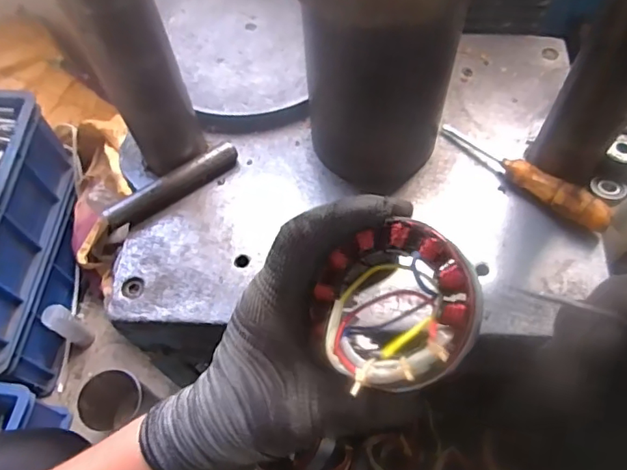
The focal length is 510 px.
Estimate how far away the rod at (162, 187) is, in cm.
50.4
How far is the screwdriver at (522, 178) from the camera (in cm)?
50.6
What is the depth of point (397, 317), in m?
0.246
